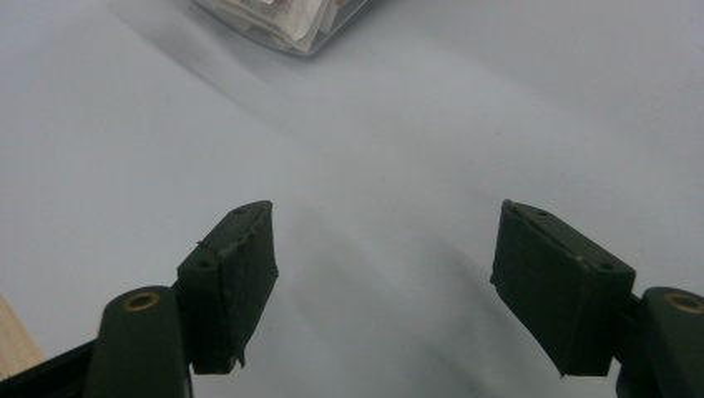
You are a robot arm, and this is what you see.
From the viewpoint of this photo, the drawer near (x=283, y=20) is 150 millimeters away.
The surface at (x=562, y=352) appears at a camera distance of 70 millimeters.
The direct distance between the drawer near (x=283, y=20) and the surface at (x=321, y=165) works out to 65 millimeters.
Taking depth into account, the surface at (x=562, y=352) and the surface at (x=568, y=55) are 143 millimeters apart.
The depth of the surface at (x=241, y=183) exceeds that of the surface at (x=591, y=242) by 63 millimeters.
Checking the surface at (x=53, y=204) against the surface at (x=568, y=55), the one with less depth is the surface at (x=53, y=204).
The distance from the camera to the surface at (x=321, y=165) is 138 millimeters.
